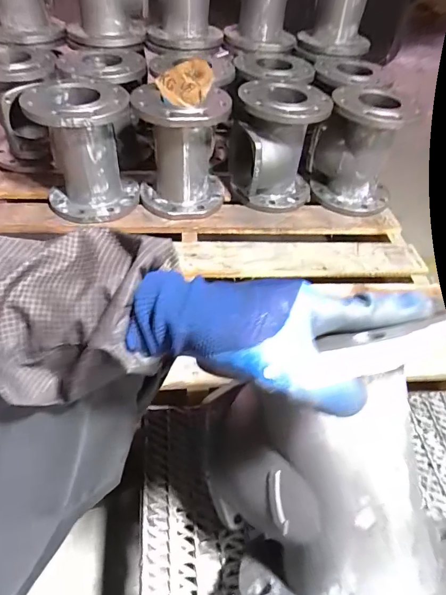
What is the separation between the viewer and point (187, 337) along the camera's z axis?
0.233m

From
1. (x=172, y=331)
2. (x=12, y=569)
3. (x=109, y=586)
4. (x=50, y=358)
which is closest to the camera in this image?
(x=172, y=331)

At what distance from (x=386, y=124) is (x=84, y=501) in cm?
85.4

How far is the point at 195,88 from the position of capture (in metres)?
0.827

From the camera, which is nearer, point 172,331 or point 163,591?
point 172,331

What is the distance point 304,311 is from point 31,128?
113.3 cm

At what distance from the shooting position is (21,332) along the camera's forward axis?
247 mm

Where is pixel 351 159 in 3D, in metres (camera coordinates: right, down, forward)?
(0.312, -0.335, 0.946)

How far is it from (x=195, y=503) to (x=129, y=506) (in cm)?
21.9

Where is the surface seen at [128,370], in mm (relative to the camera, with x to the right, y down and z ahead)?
(-60, 46, 247)

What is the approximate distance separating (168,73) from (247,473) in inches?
30.85

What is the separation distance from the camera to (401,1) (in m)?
1.578

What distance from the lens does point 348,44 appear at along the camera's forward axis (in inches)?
42.34

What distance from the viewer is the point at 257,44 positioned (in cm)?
104.5

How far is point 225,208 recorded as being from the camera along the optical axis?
3.231 feet

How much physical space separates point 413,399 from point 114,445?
1.431 ft

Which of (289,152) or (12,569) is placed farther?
(289,152)

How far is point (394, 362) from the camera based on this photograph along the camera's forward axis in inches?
9.17

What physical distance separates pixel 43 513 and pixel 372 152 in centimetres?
92.7

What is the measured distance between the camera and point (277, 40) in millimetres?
1070

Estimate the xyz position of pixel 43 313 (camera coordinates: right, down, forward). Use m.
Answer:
(-0.111, 0.010, 0.241)

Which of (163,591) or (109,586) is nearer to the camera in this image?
(163,591)

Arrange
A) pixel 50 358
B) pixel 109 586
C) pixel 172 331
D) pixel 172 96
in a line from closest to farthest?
pixel 172 331, pixel 50 358, pixel 109 586, pixel 172 96
